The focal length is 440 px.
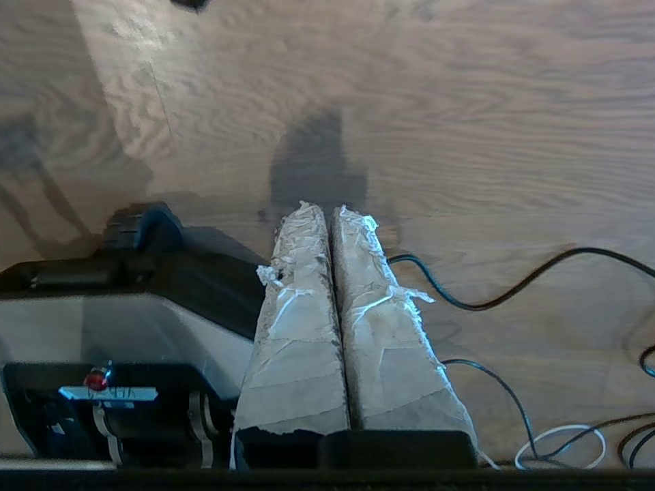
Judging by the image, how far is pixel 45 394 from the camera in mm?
535

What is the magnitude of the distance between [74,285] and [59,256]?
0.33 meters

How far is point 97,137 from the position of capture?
0.60 m

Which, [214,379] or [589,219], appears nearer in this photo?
[214,379]

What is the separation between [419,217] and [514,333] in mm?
260

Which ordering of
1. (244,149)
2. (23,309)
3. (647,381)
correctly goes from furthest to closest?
(647,381)
(244,149)
(23,309)

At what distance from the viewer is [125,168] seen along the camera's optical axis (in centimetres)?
62.2

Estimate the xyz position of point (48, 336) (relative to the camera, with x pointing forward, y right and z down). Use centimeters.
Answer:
(45.5, -30.6, 10.0)

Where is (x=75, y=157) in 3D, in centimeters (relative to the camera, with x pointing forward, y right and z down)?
(61.8, -37.1, -12.9)

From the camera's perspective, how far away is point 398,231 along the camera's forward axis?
64.1 cm

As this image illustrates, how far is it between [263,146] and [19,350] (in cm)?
38.5

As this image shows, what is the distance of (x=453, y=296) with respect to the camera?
2.268 feet

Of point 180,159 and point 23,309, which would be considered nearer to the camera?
point 23,309

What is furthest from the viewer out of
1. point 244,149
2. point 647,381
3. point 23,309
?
point 647,381

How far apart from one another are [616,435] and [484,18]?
2.427 ft

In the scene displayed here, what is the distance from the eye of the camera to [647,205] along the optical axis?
0.59 m

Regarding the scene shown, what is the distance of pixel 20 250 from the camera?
28.19 inches

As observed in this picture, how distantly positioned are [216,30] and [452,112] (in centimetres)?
30.3

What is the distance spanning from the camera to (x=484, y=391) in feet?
2.59

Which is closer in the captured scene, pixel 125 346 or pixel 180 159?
pixel 125 346

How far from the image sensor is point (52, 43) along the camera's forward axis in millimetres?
538

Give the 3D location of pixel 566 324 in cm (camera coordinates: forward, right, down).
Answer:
(70.2, 36.3, 12.2)

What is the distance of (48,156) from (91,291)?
31.1 centimetres
